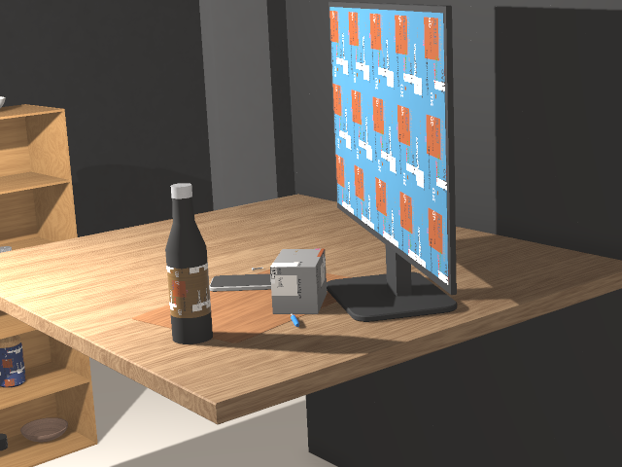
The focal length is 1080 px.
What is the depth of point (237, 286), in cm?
183.3
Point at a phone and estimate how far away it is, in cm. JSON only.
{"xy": [240, 282], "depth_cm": 185.5}
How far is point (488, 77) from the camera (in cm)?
208.4
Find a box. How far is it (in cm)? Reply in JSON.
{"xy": [298, 281], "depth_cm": 167.8}
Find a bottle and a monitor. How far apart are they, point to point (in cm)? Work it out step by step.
Bottle: at (188, 272), depth ≈ 154.9 cm
Monitor: at (396, 153), depth ≈ 162.1 cm
Gap across the image ≈ 35.3 cm
Depth gap = 162.1 - 154.9 = 7.2 cm
Straight-line distance = √(gap across the image² + depth gap²) = √(35.3² + 7.2²) = 36.0 cm
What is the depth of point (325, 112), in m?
2.50
